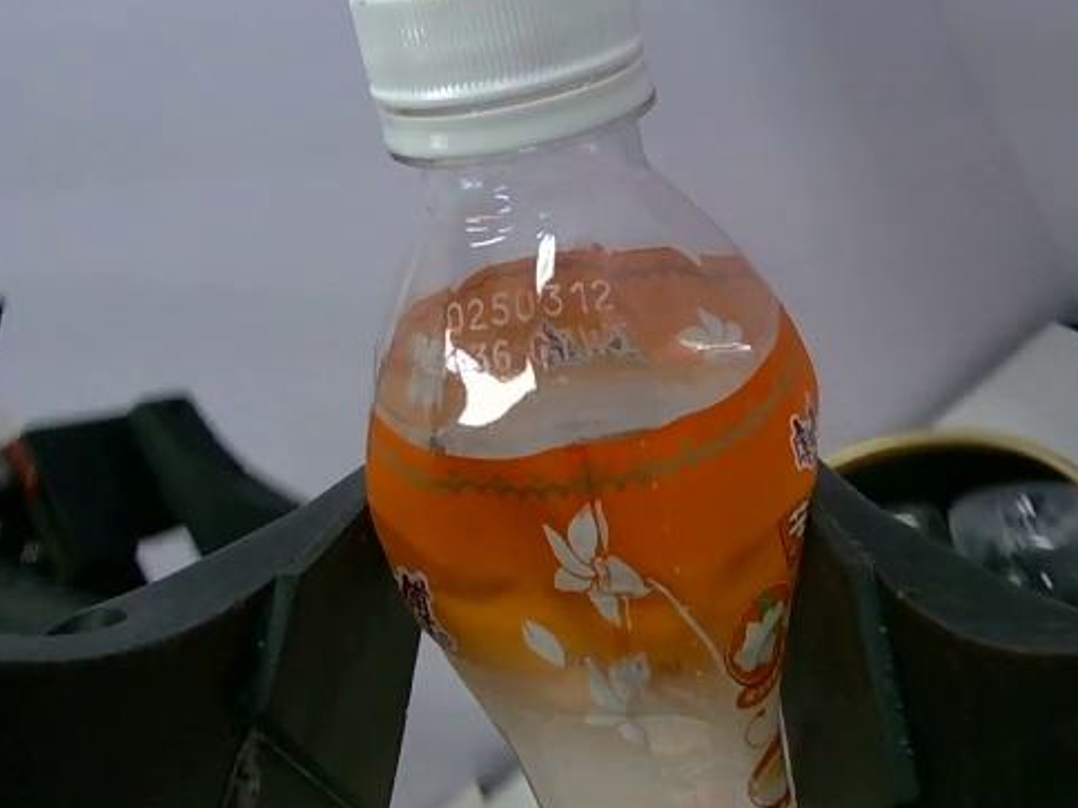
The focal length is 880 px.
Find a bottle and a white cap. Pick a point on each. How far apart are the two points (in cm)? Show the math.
Bottle: pixel (593, 448), depth ≈ 9.5 cm
White cap: pixel (500, 47), depth ≈ 9.2 cm
Difference across the image ≈ 4.3 cm
Depth difference = 9.5 - 9.2 = 0.3 cm
Total distance = √(difference across the image² + depth difference²) = √(4.3² + 0.3²) = 4.3 cm
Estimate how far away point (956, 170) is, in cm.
76.7
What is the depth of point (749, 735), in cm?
12.1
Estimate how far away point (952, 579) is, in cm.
8.4
